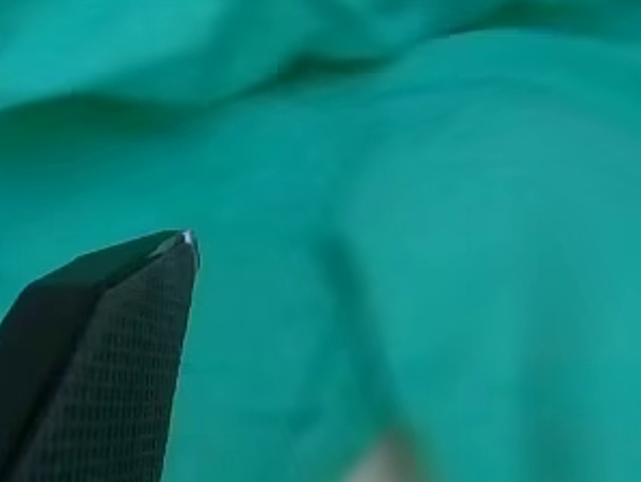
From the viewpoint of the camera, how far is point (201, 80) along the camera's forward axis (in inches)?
8.76

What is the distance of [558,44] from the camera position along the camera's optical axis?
9.80 inches

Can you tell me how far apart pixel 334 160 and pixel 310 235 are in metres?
0.027

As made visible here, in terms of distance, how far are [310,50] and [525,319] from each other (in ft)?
0.341

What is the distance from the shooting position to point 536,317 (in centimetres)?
18.6

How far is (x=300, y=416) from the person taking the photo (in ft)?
0.600

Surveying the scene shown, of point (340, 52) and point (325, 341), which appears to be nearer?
point (325, 341)

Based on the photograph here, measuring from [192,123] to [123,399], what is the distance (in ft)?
0.549

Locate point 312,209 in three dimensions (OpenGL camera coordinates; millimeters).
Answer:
(-2, 8, -220)

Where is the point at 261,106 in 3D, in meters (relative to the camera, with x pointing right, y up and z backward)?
(-0.017, 0.039, -0.244)

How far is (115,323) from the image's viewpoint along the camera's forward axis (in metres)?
0.081

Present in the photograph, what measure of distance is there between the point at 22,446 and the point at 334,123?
182 millimetres

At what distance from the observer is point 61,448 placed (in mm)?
70

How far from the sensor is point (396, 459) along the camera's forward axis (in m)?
0.186

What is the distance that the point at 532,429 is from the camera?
174 mm

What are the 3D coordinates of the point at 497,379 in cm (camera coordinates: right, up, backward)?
(3.8, -2.9, -17.9)

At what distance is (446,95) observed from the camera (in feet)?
0.787

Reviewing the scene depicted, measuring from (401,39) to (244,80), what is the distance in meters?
0.050
